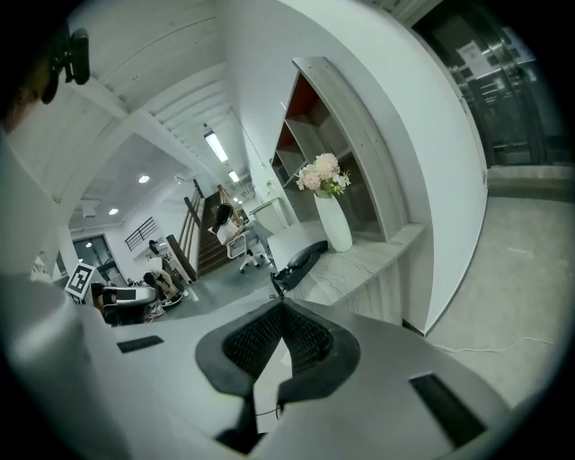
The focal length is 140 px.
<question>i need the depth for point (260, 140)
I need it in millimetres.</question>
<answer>1398 mm</answer>
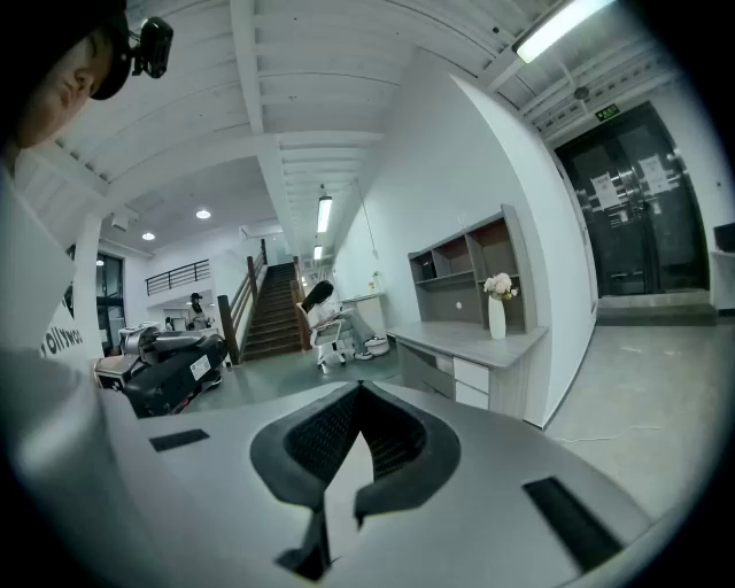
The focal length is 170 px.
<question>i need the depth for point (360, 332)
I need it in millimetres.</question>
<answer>1941 mm</answer>
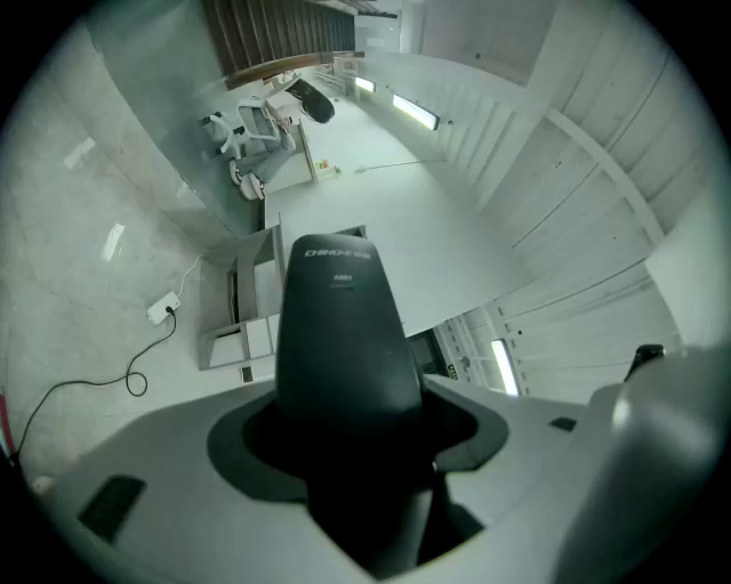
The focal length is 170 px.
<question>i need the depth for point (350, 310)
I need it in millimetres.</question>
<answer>95 mm</answer>
